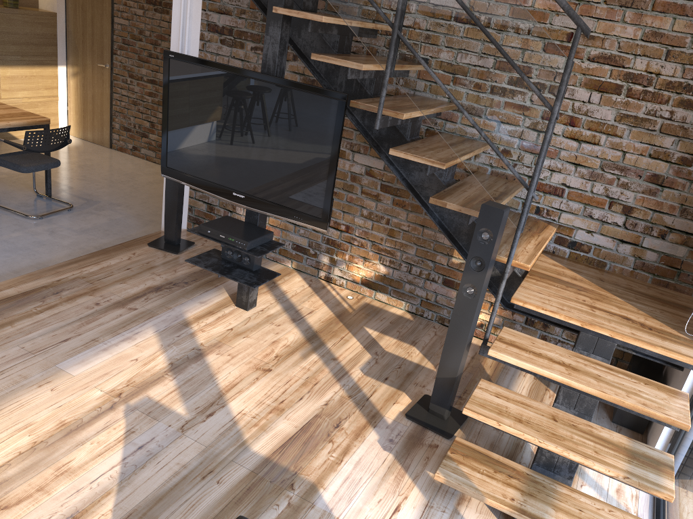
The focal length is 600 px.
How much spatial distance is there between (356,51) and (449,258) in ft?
4.91

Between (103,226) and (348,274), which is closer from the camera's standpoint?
(348,274)

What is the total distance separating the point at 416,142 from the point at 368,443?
1.62 m

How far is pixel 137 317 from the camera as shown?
363 cm

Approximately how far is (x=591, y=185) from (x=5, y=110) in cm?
501

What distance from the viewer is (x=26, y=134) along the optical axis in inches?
193

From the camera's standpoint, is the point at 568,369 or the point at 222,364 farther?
the point at 222,364

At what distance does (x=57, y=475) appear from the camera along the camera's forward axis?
2421 millimetres

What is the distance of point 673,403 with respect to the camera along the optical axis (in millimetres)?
2665

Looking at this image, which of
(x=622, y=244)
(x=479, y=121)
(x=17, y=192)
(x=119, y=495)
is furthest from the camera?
(x=17, y=192)

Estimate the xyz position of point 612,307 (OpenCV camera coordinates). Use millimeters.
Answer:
(1366, 201, 3078)

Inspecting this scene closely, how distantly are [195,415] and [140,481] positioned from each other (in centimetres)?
47

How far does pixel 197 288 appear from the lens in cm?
410

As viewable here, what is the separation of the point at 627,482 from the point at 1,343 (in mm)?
3081

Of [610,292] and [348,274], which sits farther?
[348,274]

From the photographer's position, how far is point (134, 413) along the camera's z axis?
283 centimetres

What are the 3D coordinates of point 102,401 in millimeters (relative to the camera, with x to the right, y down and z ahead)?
(-1169, 638, 2875)

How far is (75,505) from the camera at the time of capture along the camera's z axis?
7.56 feet

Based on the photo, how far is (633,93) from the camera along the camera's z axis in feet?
10.8

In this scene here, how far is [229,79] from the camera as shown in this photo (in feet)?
10.8

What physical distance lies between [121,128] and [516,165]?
19.8 feet

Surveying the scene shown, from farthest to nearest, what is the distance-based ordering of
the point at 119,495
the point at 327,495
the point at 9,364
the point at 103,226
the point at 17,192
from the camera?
the point at 17,192, the point at 103,226, the point at 9,364, the point at 327,495, the point at 119,495

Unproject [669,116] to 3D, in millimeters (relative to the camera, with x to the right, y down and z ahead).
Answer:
(1743, -822, 3236)
